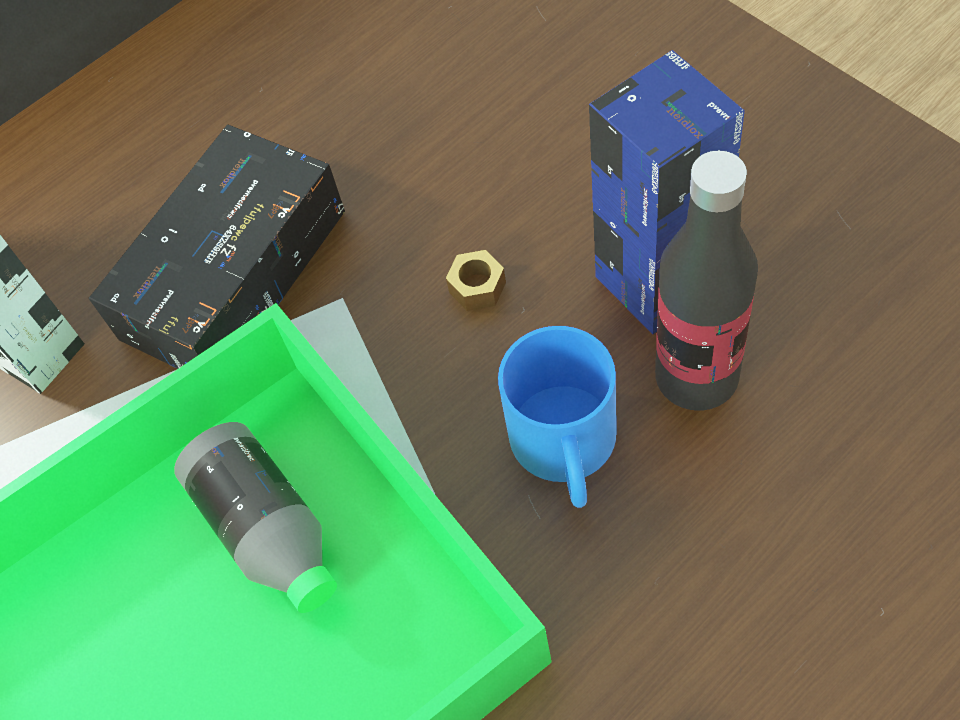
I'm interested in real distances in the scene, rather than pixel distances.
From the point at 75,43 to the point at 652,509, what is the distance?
0.742 m

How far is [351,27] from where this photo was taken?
1068 millimetres

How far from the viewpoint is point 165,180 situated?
3.289 feet

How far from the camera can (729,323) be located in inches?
29.38

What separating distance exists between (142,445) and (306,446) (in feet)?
0.375

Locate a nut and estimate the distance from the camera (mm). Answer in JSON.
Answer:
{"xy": [474, 267], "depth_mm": 914}

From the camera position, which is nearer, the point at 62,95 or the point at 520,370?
the point at 520,370

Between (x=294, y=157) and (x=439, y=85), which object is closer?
(x=294, y=157)

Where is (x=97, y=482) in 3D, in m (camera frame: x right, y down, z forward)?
(-0.268, 0.086, 0.834)

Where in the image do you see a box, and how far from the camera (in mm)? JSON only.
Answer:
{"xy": [651, 171], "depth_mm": 722}

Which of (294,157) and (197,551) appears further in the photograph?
(294,157)

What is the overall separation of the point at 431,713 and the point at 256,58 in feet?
2.058

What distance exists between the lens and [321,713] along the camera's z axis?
2.504 ft

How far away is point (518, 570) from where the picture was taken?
2.626ft

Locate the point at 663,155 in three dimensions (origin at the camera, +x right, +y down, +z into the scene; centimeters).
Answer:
(11.0, -12.2, 71.4)

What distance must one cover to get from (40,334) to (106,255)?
114 mm

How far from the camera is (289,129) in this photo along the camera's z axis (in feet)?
3.333

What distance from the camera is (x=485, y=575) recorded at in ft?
2.368

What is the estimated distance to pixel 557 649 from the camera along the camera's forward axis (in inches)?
30.37
